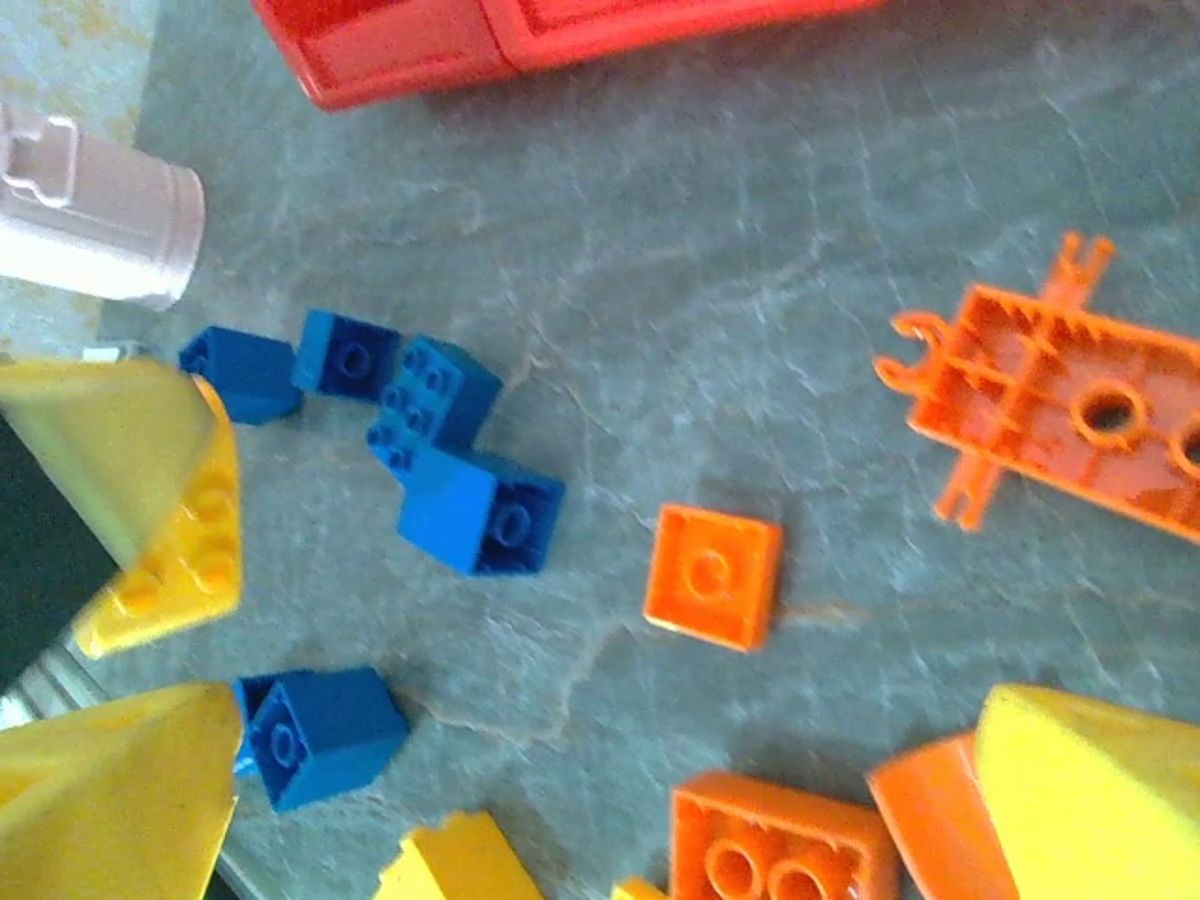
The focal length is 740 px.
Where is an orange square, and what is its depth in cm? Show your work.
Location: (713, 576)
Edge pixels: (650, 566), (776, 590)
Size in the image = √((776 - 650)² + (590 - 566)²) = 128 px
Actual size ≈ 3.4 cm
Depth = focal length × actual size / size in the image = 740 × 3.4 / 128 = 19.7 cm
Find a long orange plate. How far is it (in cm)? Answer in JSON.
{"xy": [1060, 402], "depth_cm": 14.8}
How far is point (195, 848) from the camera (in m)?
0.084
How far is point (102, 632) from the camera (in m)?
0.158
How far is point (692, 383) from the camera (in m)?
0.214
